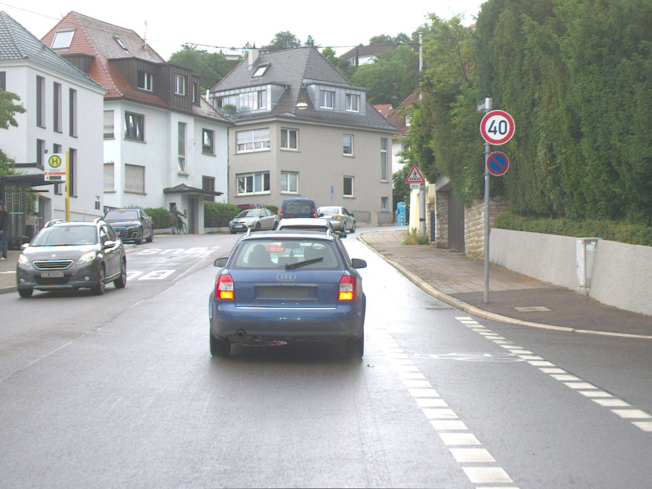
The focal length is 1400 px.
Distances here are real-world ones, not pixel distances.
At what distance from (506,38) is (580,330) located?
16.5 m

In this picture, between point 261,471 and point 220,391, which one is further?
point 220,391

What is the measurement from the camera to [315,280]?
14.4 m

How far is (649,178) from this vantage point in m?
23.3

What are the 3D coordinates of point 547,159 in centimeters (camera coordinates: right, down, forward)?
(506, -193, 3201)

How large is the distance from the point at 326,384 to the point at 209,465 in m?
4.69

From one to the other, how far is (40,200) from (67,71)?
12670mm

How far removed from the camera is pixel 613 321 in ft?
69.4

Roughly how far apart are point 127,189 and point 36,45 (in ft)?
52.3

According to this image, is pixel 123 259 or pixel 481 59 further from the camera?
pixel 481 59

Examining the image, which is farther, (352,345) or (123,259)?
(123,259)

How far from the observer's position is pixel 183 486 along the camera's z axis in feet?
26.8

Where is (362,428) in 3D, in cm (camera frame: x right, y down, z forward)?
(28, 139, 1064)

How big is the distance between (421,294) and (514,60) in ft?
24.7

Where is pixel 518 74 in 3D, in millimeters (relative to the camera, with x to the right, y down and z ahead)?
(4539, -3993, 33022)

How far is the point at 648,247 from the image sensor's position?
22265 mm

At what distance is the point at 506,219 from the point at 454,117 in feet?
18.3

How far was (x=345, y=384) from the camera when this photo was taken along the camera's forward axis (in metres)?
13.6

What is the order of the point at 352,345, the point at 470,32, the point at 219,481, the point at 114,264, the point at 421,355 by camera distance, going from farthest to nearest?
the point at 470,32, the point at 114,264, the point at 421,355, the point at 352,345, the point at 219,481

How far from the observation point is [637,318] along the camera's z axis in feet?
71.4

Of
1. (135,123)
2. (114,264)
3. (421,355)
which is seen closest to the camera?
(421,355)

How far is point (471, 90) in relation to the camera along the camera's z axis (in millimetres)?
42490

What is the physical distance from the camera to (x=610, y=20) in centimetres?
2340
